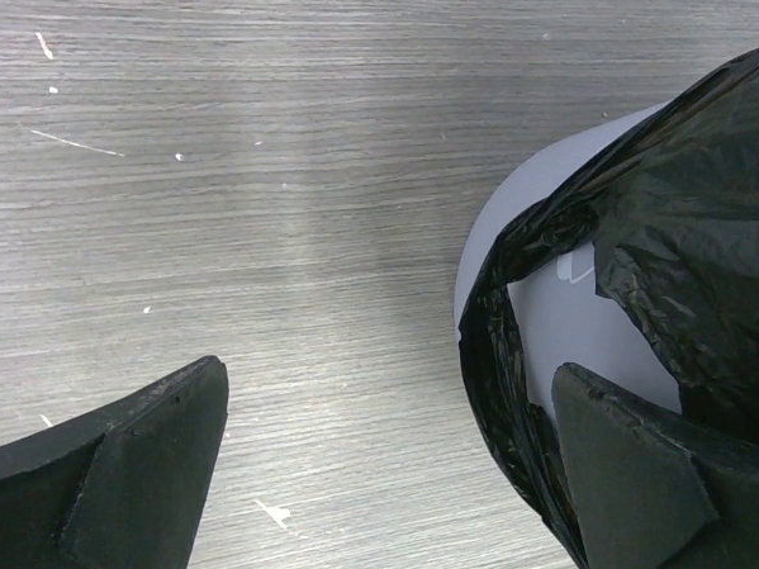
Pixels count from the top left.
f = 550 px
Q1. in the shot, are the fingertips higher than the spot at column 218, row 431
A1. Yes.

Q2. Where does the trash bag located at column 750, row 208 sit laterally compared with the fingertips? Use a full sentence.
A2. In the left-right direction, the trash bag located at column 750, row 208 is displaced from the claw by 61mm to the right.

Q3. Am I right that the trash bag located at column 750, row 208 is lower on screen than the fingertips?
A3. No.

